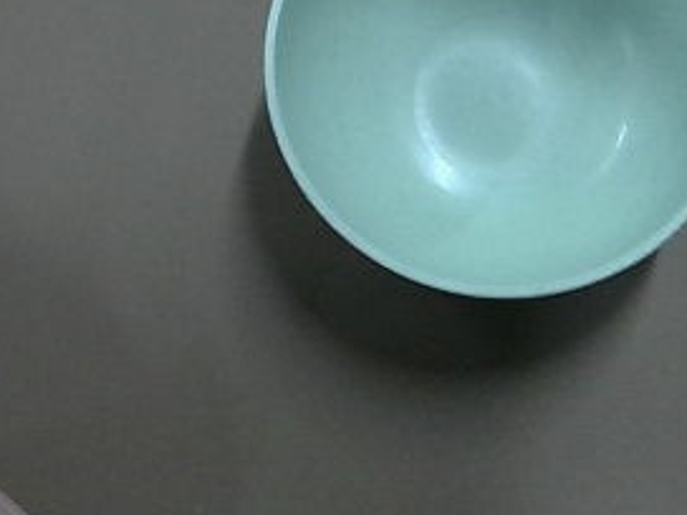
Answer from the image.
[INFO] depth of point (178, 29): 38.7 centimetres.
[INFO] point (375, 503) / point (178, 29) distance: 16.6 centimetres.
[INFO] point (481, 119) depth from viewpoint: 36.6 centimetres.
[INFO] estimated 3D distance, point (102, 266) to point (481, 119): 13.0 centimetres.
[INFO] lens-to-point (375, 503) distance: 36.7 centimetres.
